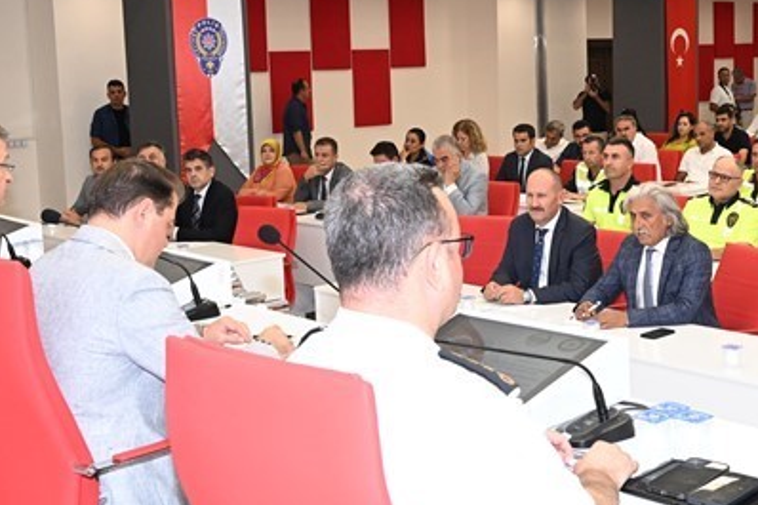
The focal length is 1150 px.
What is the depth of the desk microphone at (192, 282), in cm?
376.2
